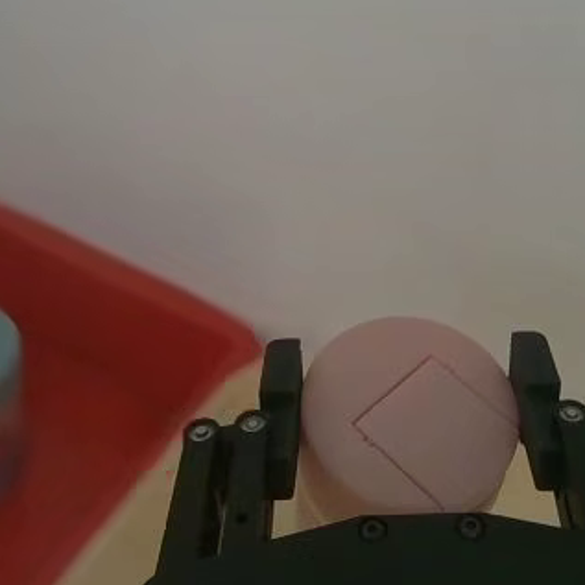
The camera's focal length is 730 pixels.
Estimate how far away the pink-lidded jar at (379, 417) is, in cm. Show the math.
Actual span ≈ 4.4 cm
Endpoints: (304, 422), (515, 409)
Span in the image = √((515 - 304)² + (422 - 409)²) = 211 px
Distance from the camera = focal length · actual span / span in the image = 730 · 4.4 / 211 = 15.2 cm
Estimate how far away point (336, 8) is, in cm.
26.0
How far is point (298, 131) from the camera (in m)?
0.287
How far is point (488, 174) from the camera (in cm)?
26.5
